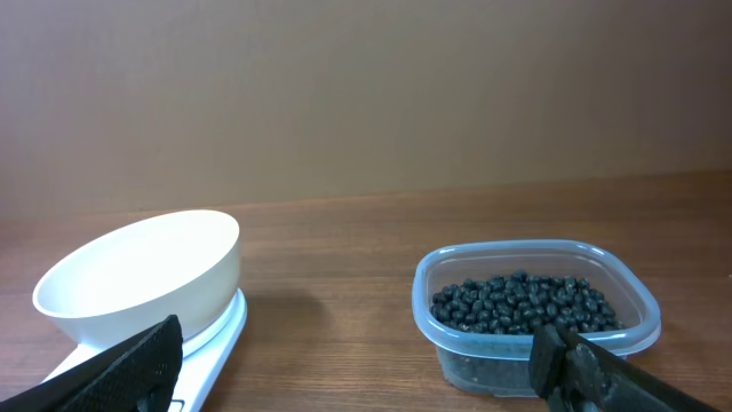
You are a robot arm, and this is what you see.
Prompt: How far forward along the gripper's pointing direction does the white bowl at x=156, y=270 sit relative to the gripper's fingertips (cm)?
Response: 26.0 centimetres.

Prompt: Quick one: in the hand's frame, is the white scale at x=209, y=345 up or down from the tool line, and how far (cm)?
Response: Down 17.9 centimetres.

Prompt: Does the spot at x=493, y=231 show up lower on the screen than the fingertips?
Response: No.

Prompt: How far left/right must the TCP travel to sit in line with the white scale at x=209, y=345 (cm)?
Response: Left 13.7 centimetres.

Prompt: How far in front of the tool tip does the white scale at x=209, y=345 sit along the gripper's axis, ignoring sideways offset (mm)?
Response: 175 millimetres.

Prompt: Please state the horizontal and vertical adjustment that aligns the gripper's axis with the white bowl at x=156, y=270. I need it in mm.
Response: Left 224 millimetres / down 158 millimetres.

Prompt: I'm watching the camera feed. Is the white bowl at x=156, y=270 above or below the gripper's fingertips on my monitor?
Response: Above.

